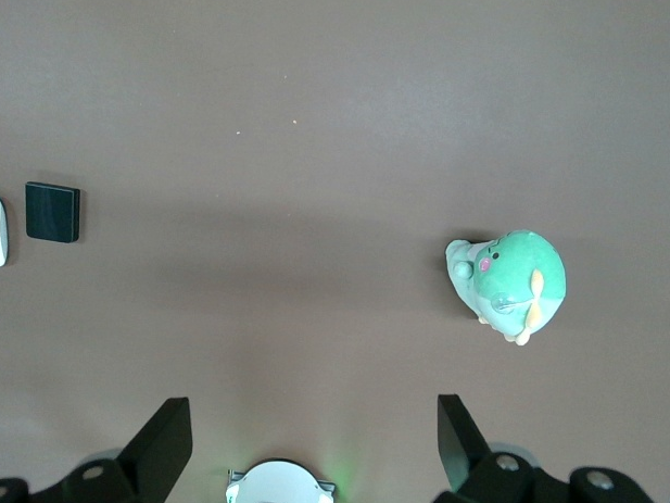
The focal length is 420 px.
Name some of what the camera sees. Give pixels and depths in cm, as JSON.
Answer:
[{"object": "phone", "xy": [53, 212], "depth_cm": 62.7}]

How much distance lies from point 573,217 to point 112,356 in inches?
29.96

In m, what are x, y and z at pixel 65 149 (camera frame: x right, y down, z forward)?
(-0.398, -0.151, 0.623)

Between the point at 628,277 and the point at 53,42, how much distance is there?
0.90m

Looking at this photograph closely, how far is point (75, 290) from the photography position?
0.68 m

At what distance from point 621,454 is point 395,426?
385 millimetres

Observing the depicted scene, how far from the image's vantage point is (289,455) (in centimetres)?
72.7

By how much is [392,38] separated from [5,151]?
0.59 metres

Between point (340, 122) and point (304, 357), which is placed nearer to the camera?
point (340, 122)

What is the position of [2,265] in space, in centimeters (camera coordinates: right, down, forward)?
(-52.7, 2.2, 67.1)

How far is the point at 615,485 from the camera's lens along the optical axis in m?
0.09

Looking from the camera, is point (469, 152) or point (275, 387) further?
point (275, 387)

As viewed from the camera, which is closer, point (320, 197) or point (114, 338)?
point (320, 197)

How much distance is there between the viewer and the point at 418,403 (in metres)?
0.69

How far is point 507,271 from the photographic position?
465 mm

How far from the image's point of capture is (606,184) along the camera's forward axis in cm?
59.6

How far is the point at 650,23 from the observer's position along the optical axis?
545 millimetres

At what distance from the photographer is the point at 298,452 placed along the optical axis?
2.376ft
